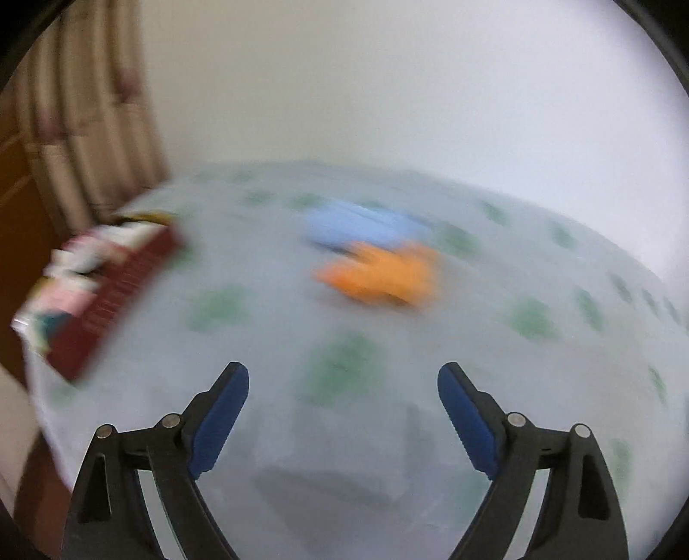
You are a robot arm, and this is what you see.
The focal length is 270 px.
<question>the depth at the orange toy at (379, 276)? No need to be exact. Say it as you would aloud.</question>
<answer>Twenty centimetres</answer>
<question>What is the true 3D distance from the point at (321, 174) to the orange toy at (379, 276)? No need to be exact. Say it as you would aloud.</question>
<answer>Thirty-two centimetres</answer>
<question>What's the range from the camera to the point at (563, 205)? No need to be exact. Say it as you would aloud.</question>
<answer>Thirty-four centimetres</answer>
